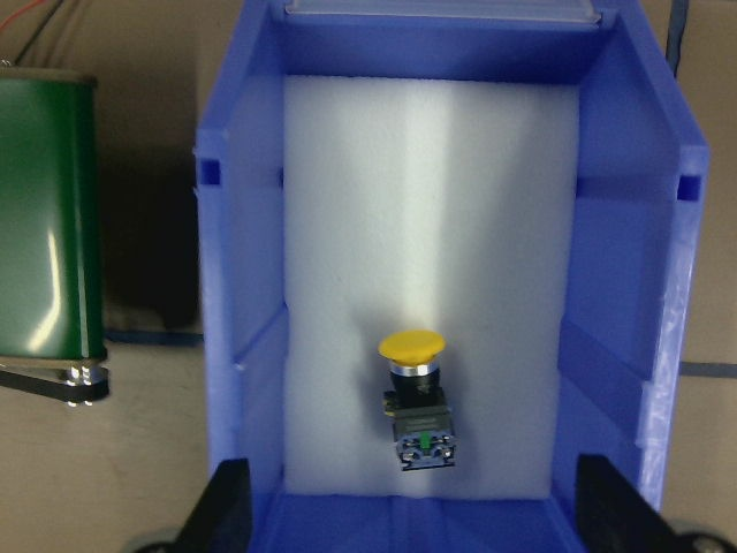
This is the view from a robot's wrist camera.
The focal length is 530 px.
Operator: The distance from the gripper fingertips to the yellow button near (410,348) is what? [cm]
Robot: 17.3 centimetres, roughly.
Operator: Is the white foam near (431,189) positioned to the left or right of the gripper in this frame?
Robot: Right, no doubt.
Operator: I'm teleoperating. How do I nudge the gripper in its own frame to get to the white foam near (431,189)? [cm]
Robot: Shift 2.5 centimetres right, 9.7 centimetres up and 18.4 centimetres forward.
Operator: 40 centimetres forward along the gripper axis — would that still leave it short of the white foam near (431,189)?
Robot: No
